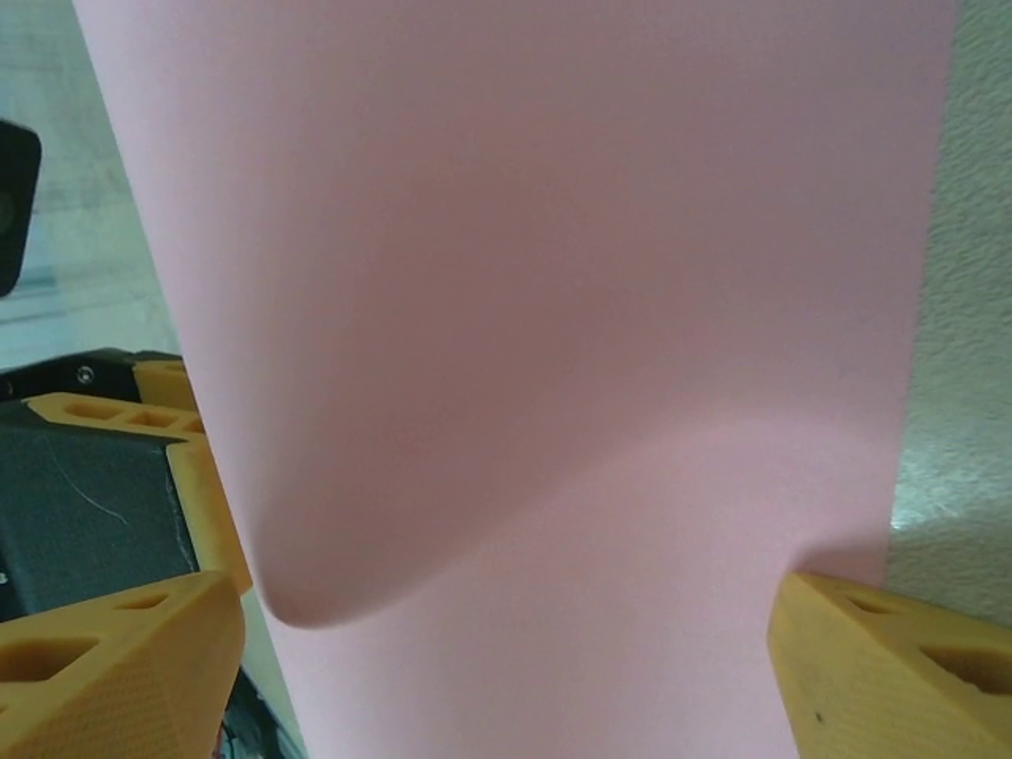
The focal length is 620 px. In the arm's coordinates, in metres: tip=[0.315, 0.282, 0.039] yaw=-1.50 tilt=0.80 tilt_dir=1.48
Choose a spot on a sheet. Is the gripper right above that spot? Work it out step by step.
Sheet: at (538, 317)
Where the gripper would land: (607, 534)
Error right in the image: about -0.013 m
Error up in the image: about 0.038 m
Image right, in the arm's axes = (cos(yaw), sin(yaw)) = (cos(-1.50), sin(-1.50)) = (0.071, -0.997)
Image up, in the arm's axes = (-sin(yaw), cos(yaw)) = (0.997, 0.071)
Move = error right * image right + error up * image up = -0.013 * (0.071, -0.997) + 0.038 * (0.997, 0.071) = (0.037, 0.016) m
Target = tip + move = (0.315, 0.282) + (0.037, 0.016) = (0.352, 0.298) m
Length of the move = sqrt(0.037^2 + 0.016^2) = 0.040 m
Lined up (within 0.02 m)? 0.040 >= 0.02, so no
